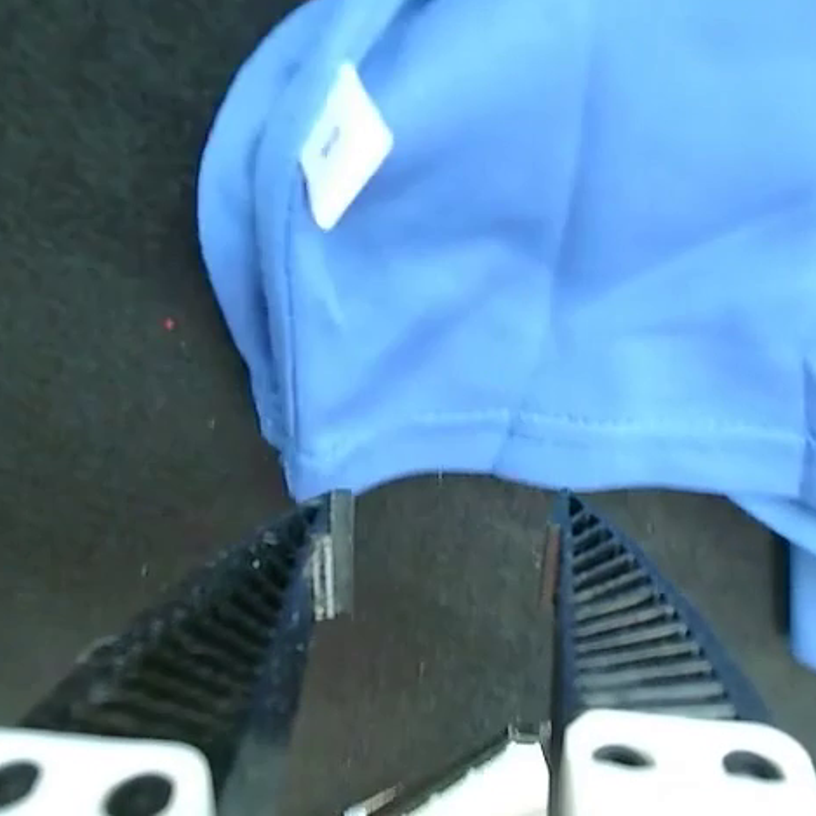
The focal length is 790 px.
(1) Someone sees this photo directly on a screen. Which half, right or left, should they look at to find the part of the blue shirt near <662, 242>?
Solution: right
(2) Suppose another picture is butted against this photo's right edge. Is the blue shirt near <662, 242> nearer that shared border than the opposite edge?
Solution: yes
